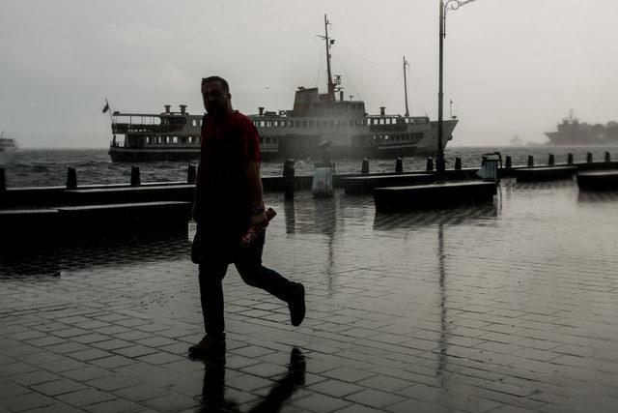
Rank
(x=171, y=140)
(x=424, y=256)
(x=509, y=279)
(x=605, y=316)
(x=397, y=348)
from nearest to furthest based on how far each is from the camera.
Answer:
(x=397, y=348) → (x=605, y=316) → (x=509, y=279) → (x=424, y=256) → (x=171, y=140)

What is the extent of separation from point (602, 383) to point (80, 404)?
2.63 metres

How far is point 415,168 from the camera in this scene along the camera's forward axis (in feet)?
197

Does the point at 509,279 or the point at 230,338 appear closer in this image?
the point at 230,338

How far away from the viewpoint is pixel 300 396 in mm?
3770

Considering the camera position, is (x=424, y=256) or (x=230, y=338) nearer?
(x=230, y=338)

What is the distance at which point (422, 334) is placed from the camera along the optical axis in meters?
5.06

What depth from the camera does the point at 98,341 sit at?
16.2 feet

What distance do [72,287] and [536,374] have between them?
4.54 metres

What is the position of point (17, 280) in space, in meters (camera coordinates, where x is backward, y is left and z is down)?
(-7.45, 2.87, 0.73)

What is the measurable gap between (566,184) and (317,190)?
1121 cm

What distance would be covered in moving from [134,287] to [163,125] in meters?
70.9

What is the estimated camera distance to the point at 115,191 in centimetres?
1631

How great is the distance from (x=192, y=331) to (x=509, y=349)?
2125mm

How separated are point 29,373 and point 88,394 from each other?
58cm

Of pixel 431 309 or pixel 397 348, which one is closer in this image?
pixel 397 348

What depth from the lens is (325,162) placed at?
68.0ft

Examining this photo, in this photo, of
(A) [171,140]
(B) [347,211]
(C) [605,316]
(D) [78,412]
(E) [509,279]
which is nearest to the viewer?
(D) [78,412]

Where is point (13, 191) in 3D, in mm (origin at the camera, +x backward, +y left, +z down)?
(-17547, 6863, -358)

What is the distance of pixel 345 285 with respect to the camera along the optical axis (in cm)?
700

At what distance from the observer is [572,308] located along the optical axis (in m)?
5.88

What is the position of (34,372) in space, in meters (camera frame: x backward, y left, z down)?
(-4.21, 1.53, 0.92)

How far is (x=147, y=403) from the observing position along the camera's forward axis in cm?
365
